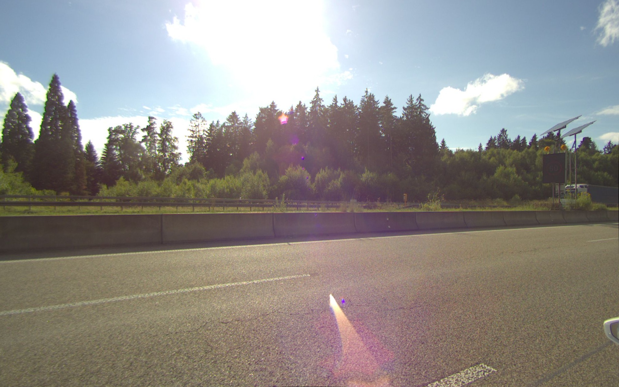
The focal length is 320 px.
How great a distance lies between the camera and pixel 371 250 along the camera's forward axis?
848 cm

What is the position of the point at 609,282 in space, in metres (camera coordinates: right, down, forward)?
(5.44, 1.52, 5.80)

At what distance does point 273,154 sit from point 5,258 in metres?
65.2

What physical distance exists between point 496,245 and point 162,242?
396 inches

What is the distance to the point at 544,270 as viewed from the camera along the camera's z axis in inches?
261

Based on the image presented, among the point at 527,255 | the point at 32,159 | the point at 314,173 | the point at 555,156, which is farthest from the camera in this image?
the point at 32,159

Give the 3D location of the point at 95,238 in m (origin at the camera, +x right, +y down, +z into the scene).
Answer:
(-5.66, 1.06, 8.31)

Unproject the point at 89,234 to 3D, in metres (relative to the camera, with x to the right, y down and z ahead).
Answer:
(-5.81, 0.97, 8.30)

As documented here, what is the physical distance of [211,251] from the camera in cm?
785

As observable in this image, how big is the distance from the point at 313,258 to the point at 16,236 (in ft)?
23.4

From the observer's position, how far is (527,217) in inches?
763

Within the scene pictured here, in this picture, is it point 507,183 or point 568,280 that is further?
point 507,183

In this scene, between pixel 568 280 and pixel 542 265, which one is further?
pixel 542 265

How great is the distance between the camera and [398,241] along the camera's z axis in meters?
10.3

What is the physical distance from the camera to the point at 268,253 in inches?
298

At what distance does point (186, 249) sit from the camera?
7999 mm

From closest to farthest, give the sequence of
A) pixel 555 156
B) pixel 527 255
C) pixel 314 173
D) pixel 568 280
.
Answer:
pixel 568 280 < pixel 527 255 < pixel 555 156 < pixel 314 173

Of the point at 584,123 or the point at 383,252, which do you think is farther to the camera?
the point at 584,123

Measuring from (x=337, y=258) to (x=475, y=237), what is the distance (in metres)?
6.64

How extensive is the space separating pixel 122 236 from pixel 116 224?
13.5 inches

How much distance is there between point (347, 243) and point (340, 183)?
148ft

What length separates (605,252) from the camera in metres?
8.99

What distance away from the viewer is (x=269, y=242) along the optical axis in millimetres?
9409
